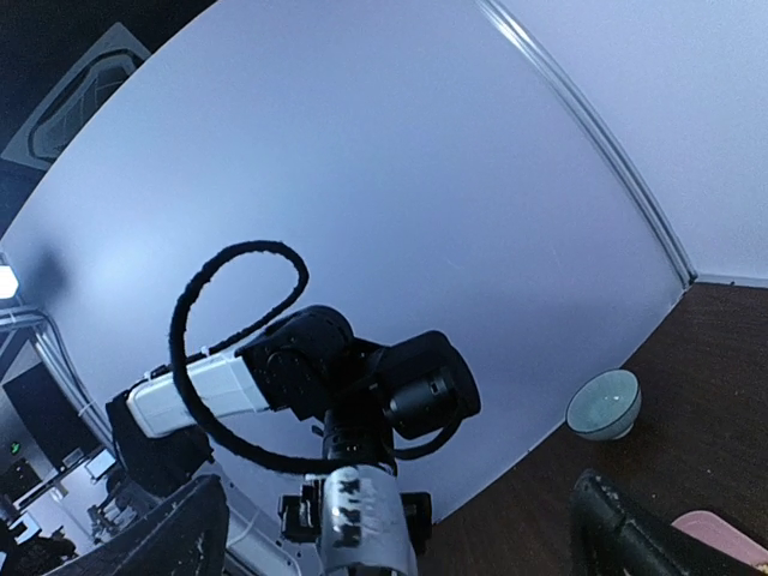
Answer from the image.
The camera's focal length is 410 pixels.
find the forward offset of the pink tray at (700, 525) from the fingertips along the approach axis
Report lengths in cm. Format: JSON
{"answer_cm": 8.9}

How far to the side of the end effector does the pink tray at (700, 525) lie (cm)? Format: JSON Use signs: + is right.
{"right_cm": 29.8}

